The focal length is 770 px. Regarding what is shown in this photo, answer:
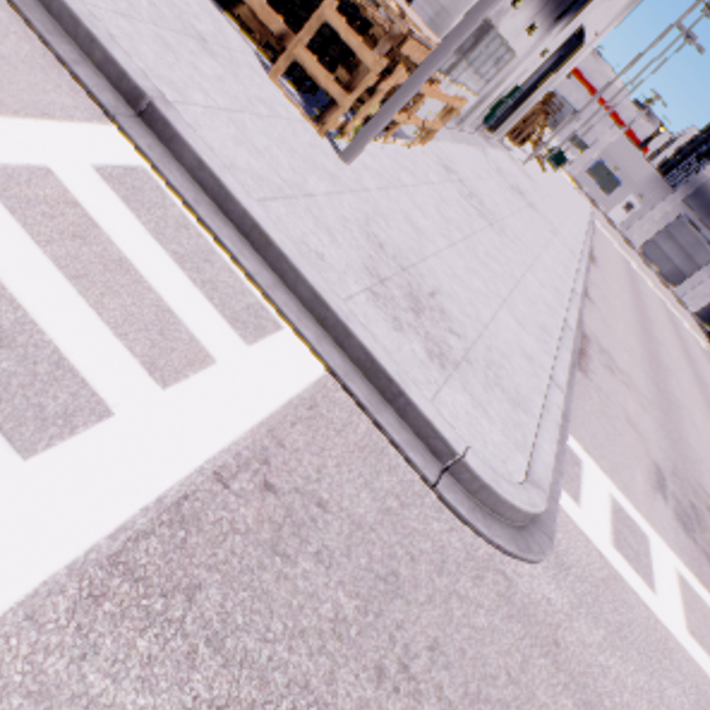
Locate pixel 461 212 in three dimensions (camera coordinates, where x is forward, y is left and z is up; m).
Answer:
(16.57, -1.88, 2.60)

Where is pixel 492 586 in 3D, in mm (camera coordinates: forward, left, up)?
(6498, -1116, -1945)

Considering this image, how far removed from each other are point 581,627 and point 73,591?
5.67 m

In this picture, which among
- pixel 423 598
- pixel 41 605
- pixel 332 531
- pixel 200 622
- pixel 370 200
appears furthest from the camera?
pixel 370 200

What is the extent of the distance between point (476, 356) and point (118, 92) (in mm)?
5075

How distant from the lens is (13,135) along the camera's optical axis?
214 inches

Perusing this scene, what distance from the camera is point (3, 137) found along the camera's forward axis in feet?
17.4

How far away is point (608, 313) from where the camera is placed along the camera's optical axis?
2755 centimetres

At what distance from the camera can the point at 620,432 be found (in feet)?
50.3

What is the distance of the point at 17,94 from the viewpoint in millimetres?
5936

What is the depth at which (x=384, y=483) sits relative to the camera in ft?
20.5

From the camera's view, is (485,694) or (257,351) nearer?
(485,694)

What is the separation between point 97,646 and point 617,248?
199 feet

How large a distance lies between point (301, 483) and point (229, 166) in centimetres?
369

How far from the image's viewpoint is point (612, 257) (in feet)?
160

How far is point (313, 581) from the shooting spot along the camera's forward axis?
4535 millimetres

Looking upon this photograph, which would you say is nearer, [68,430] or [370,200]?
[68,430]

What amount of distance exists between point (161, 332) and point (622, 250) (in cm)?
6168

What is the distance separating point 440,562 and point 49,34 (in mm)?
5658

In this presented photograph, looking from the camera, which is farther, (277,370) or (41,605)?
(277,370)

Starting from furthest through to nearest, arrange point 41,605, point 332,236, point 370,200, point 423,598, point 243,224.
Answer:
1. point 370,200
2. point 332,236
3. point 243,224
4. point 423,598
5. point 41,605

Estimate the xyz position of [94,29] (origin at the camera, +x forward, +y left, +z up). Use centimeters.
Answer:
(730, 241, 289)

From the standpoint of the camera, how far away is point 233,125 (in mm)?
8699
